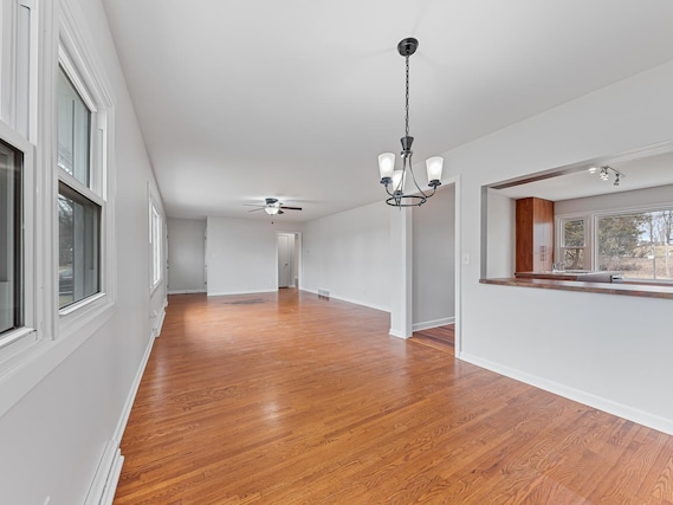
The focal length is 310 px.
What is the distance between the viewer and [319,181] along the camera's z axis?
5.04 metres

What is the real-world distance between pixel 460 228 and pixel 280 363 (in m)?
2.50

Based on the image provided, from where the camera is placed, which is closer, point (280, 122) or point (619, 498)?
point (619, 498)

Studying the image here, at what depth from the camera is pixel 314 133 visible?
315cm

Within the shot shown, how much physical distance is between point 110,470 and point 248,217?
7879mm

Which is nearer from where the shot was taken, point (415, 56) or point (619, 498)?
point (619, 498)

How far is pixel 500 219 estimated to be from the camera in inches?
220

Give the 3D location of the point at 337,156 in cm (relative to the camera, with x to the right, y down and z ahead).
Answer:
(2, -120, 386)

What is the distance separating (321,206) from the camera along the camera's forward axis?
731cm

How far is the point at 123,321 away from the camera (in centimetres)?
221

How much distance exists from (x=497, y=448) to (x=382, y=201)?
5286 mm

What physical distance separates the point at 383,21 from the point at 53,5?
57.4 inches

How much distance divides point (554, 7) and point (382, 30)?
892 mm

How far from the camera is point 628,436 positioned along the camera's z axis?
204 centimetres

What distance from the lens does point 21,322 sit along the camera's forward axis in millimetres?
880

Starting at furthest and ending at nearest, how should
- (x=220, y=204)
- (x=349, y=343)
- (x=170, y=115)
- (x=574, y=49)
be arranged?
(x=220, y=204) > (x=349, y=343) > (x=170, y=115) > (x=574, y=49)

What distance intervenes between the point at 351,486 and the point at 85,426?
1.28 meters

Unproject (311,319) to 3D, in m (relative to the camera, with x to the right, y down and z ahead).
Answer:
(-0.45, 1.23, 5.65)

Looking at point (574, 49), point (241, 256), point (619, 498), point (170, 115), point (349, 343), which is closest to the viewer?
point (619, 498)

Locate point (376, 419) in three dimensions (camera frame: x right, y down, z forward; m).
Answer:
(0.29, 1.21, 2.23)

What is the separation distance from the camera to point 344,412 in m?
2.34

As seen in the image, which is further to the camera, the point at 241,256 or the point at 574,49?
the point at 241,256

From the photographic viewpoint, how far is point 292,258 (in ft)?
37.9
